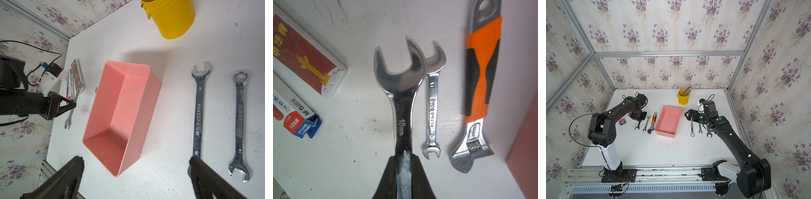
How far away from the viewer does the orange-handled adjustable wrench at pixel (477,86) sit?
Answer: roughly 0.117 m
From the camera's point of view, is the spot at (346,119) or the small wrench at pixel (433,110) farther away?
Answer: the spot at (346,119)
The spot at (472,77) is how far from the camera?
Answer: roughly 0.116 m
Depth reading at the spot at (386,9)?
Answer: roughly 0.116 m
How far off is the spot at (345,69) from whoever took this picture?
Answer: roughly 0.140 m
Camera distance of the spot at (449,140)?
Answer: roughly 0.164 m
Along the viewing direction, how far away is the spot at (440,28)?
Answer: roughly 0.115 m
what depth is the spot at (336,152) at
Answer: roughly 0.205 m
